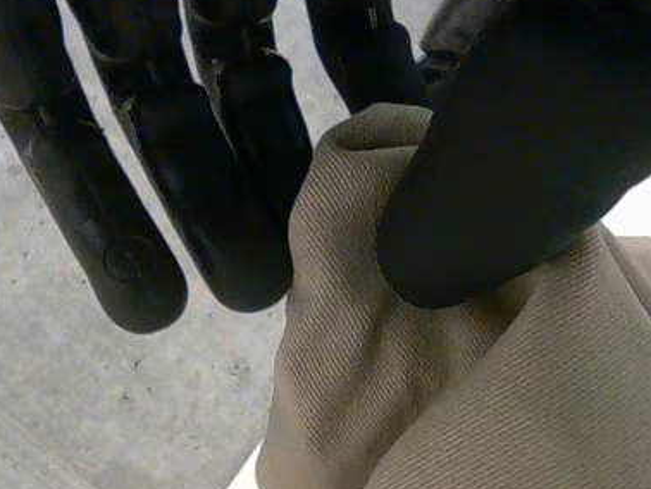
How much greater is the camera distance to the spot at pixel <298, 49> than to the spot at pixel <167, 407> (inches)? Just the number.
10.1
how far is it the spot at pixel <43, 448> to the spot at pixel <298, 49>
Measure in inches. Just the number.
24.9
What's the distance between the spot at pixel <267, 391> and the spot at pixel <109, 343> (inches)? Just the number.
7.7
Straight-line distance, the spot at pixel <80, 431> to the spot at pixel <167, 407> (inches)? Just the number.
3.8
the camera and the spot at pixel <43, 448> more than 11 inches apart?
yes
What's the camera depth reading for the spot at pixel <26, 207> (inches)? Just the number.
28.5
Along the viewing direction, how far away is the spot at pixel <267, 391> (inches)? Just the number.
31.5
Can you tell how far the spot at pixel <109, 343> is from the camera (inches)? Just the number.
28.4
